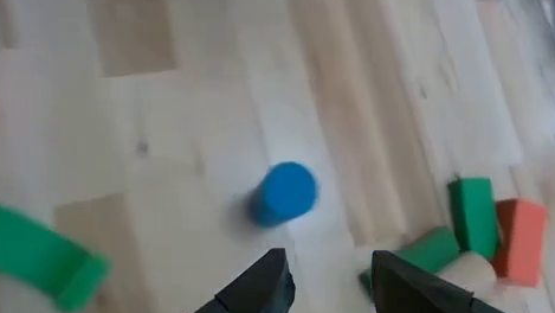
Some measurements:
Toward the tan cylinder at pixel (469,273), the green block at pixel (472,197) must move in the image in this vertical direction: down.
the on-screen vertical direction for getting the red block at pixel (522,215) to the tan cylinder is down
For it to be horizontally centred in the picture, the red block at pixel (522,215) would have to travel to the left.
